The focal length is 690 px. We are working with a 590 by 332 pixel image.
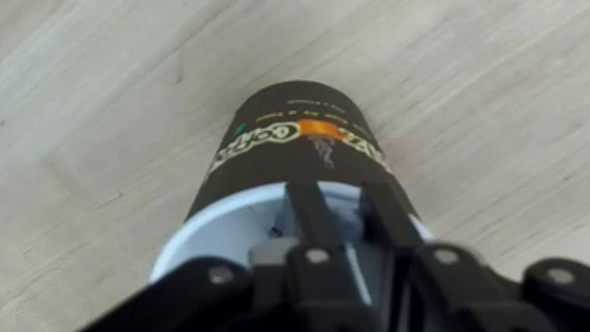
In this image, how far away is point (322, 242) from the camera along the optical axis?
0.135 meters

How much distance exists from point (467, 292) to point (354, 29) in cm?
16.8

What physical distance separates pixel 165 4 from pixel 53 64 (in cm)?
5.4

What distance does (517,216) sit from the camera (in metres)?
0.309

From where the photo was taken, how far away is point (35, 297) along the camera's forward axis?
1.084 feet

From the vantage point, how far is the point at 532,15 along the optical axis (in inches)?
10.55

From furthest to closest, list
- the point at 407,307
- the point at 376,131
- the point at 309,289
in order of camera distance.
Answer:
the point at 376,131 → the point at 407,307 → the point at 309,289

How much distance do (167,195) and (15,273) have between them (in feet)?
0.296

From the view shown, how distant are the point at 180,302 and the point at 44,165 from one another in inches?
8.20

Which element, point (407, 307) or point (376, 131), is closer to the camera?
point (407, 307)

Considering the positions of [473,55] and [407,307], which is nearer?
[407,307]

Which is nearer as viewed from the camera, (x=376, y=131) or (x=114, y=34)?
(x=114, y=34)

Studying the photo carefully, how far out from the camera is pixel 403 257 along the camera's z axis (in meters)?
0.138

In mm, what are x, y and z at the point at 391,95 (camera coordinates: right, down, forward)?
(38, -28, 283)

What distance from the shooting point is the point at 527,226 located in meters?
0.312

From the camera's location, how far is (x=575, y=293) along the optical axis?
121 mm

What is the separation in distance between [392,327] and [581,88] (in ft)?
0.584

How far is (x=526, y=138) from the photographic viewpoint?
0.957ft

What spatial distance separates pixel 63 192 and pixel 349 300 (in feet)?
0.729

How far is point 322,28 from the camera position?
0.883 feet

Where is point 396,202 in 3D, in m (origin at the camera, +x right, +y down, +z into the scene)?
(0.022, 0.008, 0.159)

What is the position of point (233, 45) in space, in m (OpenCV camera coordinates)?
(-0.024, -0.047, 0.271)

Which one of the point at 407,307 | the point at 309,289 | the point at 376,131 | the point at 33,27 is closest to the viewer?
the point at 309,289
